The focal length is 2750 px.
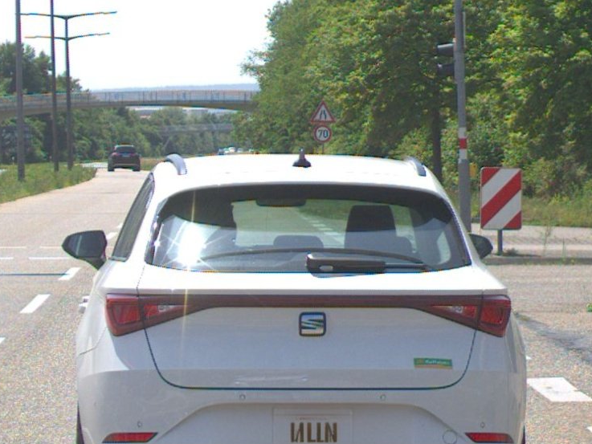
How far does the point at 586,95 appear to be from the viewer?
195ft

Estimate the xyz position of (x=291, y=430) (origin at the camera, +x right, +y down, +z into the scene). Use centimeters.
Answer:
(-1, 72, 960)

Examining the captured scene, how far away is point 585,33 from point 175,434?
50105 mm

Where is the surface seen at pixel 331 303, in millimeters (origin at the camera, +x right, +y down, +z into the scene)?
(122, 282, 9585)

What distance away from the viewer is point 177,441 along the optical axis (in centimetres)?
961

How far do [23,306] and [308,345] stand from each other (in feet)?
50.6

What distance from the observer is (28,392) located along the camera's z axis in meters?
16.5

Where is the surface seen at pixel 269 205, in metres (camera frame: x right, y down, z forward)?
(-0.10, -0.06, 9.98)

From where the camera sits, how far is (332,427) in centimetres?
962

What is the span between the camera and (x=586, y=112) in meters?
59.7

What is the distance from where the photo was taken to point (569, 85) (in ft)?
197

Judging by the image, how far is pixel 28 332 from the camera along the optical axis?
2152 centimetres

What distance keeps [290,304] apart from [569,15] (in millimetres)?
50202

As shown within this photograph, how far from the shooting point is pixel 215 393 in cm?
957

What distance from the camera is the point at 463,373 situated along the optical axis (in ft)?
31.6
